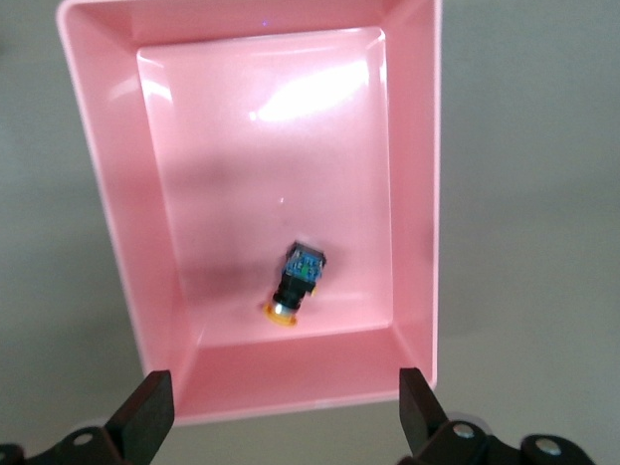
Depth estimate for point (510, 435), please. Its depth is about 18.7 in.
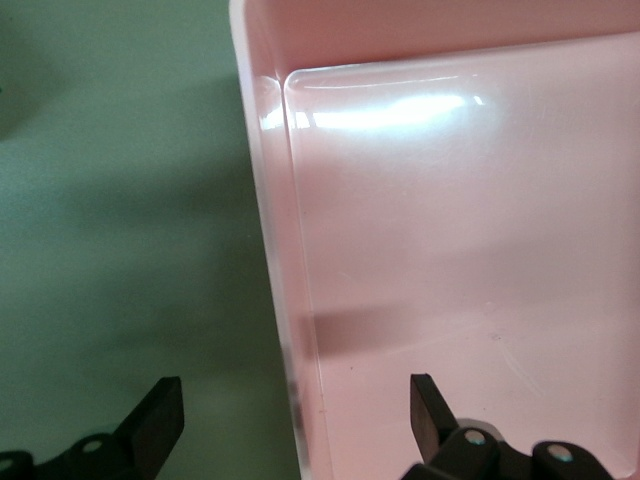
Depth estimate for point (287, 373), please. Its depth is about 5.3 in.
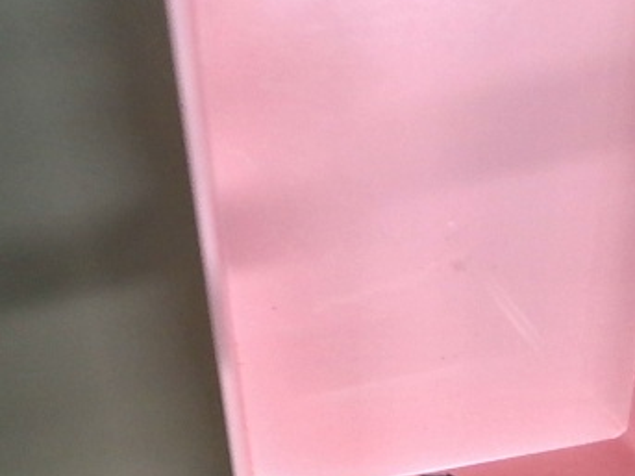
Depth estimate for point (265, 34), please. Its depth is about 11.6 in.
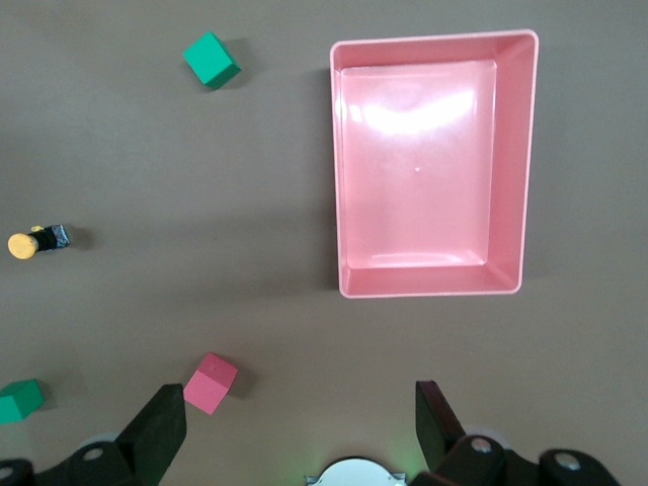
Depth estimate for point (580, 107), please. Its depth is about 21.5 in.
